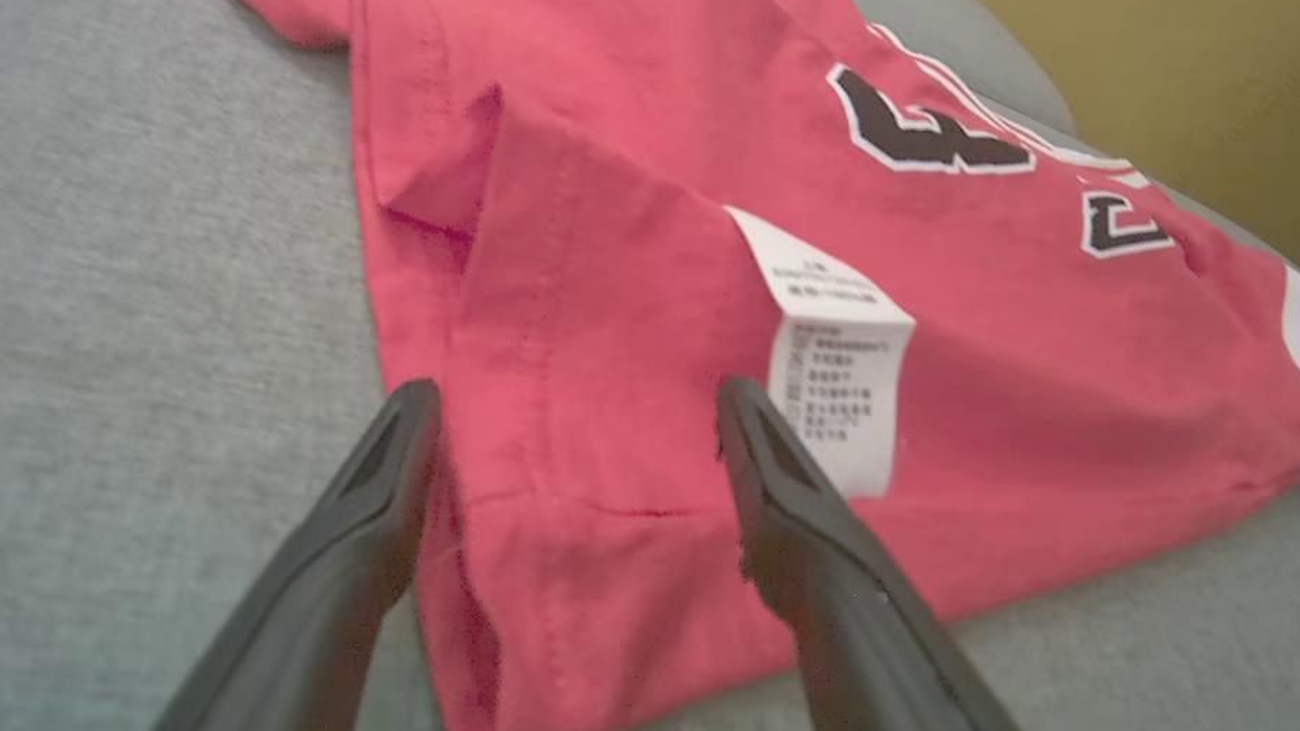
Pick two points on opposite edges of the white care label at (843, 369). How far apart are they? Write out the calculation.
Actual span ≈ 4.6 cm
Edge pixels: (817, 250), (871, 496)
Span in pixels = √((871 - 817)² + (496 - 250)²) = 252 px
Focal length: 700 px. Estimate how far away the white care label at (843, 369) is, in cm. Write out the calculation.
Distance = focal length × actual span / span in pixels = 700 × 4.6 / 252 = 12.8 cm
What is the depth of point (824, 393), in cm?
12.1
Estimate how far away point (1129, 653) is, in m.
0.14
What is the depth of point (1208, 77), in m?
0.61
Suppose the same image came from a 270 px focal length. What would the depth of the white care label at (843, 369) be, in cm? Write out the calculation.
Distance = focal length × actual span / span in pixels = 270 × 4.6 / 252 = 4.9 cm
